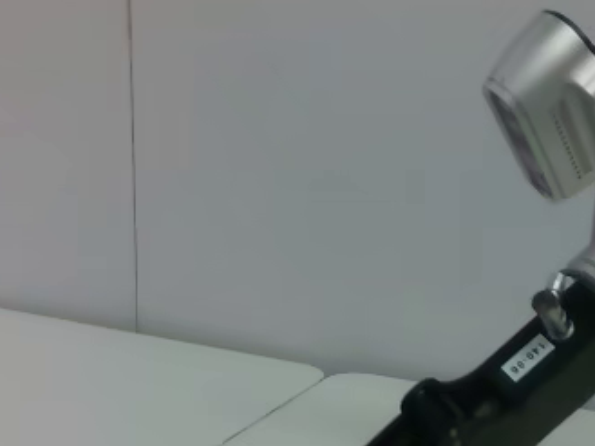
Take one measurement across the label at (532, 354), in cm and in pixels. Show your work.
Actual size ≈ 2.3 cm
Endpoints: (509, 374), (549, 340)
Size in the image = √((549 - 509)² + (374 - 340)²) = 52 px
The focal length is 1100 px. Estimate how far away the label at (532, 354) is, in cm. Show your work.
Depth = focal length × actual size / size in the image = 1100 × 2.3 / 52 = 48.7 cm
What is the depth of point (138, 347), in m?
0.934
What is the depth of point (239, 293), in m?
0.930
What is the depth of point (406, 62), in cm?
81.7
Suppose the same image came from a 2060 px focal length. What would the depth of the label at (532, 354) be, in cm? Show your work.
Depth = focal length × actual size / size in the image = 2060 × 2.3 / 52 = 91.1 cm
